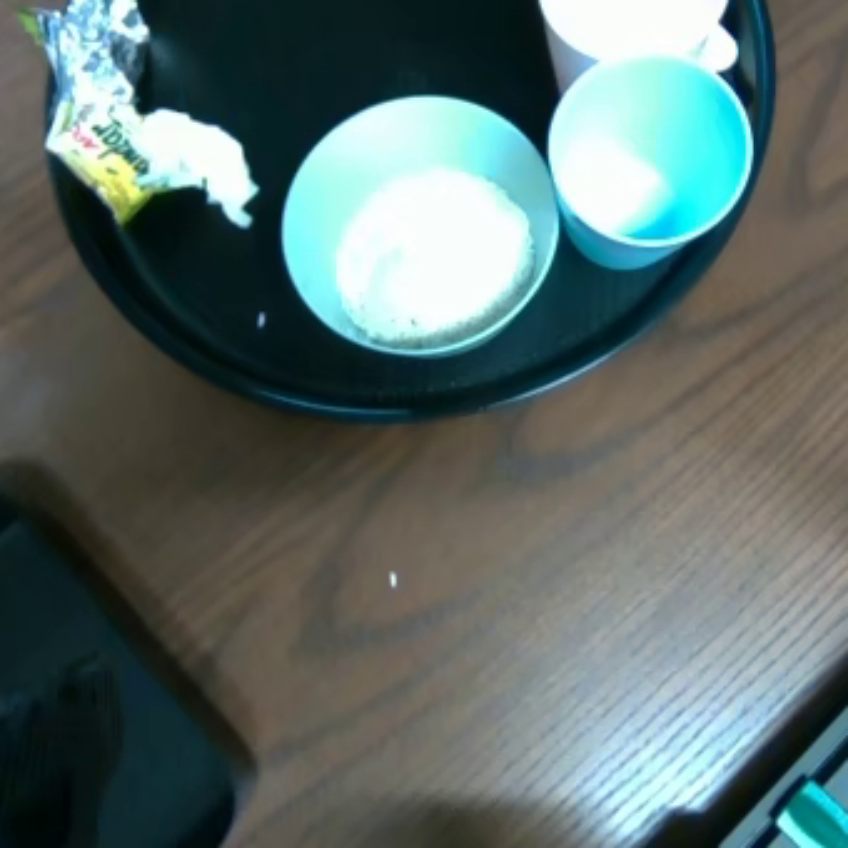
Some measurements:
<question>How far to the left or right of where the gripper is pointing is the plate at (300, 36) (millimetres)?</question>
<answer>left by 107 mm</answer>
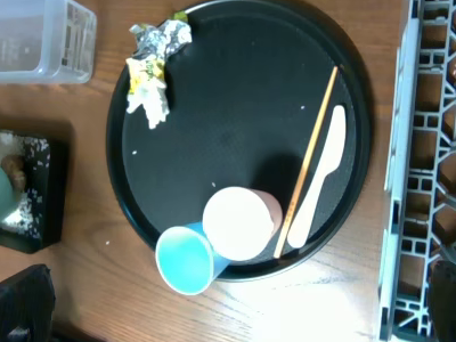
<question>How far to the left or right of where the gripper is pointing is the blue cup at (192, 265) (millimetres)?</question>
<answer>left by 58 mm</answer>
